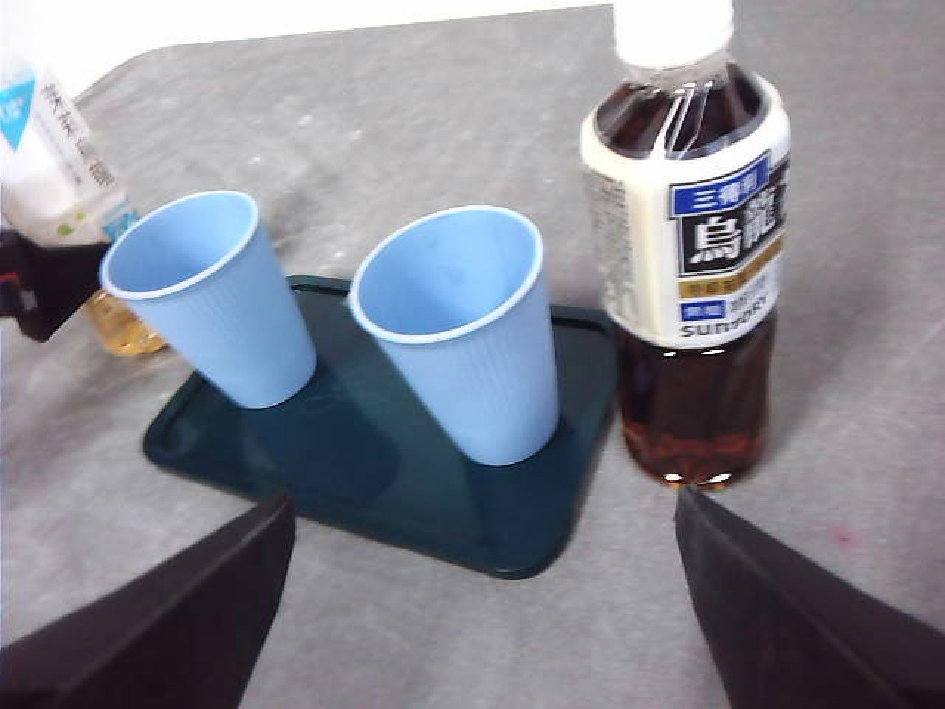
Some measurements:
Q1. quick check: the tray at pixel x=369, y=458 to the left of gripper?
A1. Yes.

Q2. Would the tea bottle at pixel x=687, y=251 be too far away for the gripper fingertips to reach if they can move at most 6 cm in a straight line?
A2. Yes.

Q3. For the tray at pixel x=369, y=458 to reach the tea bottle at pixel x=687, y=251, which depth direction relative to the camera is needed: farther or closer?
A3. Closer.

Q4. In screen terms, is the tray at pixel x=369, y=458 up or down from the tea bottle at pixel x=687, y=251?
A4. Down.

